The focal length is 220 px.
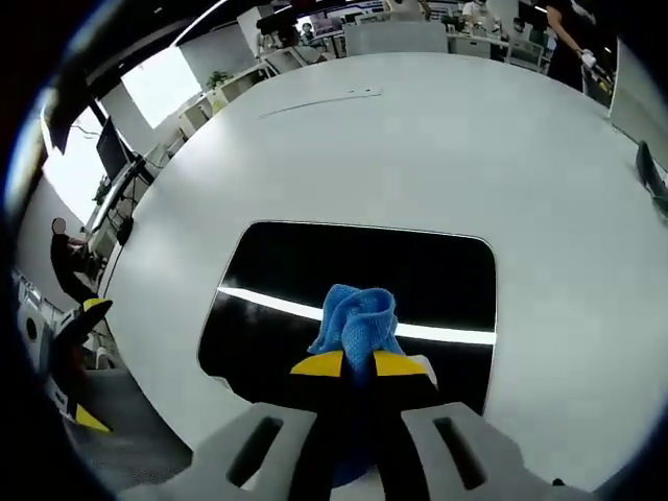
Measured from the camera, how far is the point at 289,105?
1.374ft

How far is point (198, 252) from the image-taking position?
230 millimetres

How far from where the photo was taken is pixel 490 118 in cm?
23.8

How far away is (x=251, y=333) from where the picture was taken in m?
0.15

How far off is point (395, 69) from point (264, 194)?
549 mm

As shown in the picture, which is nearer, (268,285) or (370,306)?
(370,306)

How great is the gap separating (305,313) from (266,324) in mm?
34

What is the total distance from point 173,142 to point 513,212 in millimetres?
5278

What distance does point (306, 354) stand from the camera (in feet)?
0.45

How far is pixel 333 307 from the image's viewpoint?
0.405 ft

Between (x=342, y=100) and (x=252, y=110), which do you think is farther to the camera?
(x=252, y=110)

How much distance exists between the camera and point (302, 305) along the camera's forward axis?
0.16 m

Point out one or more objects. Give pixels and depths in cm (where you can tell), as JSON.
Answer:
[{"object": "mirror", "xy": [418, 277]}, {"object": "blue cleaning cloth", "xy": [355, 318], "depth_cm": 10.8}, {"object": "big white table", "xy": [438, 146], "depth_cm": 21.9}]

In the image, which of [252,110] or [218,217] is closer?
[218,217]

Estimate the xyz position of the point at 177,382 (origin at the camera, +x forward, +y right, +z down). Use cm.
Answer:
(14.8, -17.4, 13.4)

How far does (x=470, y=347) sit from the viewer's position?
11.2cm

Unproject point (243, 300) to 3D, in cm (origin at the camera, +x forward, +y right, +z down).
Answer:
(17.2, -8.7, 4.0)
